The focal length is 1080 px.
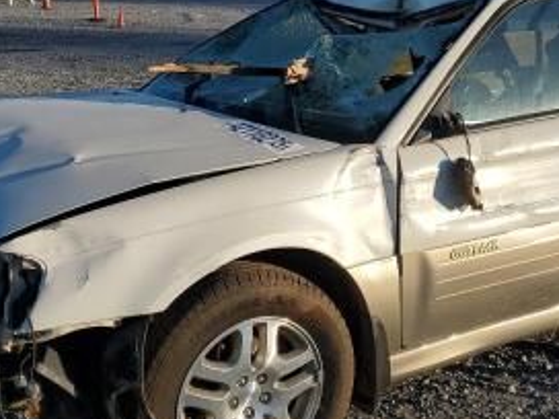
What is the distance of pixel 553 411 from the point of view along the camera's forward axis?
417 cm

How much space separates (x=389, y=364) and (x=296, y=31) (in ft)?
5.34

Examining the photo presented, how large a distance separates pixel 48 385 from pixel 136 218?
22.7 inches

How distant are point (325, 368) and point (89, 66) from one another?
41.3 ft

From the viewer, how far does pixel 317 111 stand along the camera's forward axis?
403 centimetres

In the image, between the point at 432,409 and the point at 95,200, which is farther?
the point at 432,409

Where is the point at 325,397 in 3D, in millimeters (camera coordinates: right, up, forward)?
(155, -624, 3562)

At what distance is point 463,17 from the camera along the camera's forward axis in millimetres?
4039

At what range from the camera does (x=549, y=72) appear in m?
4.19

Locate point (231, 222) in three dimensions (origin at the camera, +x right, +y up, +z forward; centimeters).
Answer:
(-15, -4, 332)

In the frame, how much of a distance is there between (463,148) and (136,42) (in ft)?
56.1

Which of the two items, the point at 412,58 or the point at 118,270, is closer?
the point at 118,270

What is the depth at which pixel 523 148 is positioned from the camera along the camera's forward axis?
155 inches

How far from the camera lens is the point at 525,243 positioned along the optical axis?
13.0 feet

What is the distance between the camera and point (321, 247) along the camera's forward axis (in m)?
3.48

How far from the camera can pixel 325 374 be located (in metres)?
3.55

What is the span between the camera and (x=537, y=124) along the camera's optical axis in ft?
13.2

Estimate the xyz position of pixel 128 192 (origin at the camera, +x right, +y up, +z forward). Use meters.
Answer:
(-0.45, 0.05, 3.26)

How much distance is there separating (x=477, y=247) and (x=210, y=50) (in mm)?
1759

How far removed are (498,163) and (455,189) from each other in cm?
23

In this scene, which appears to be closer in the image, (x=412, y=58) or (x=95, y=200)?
(x=95, y=200)
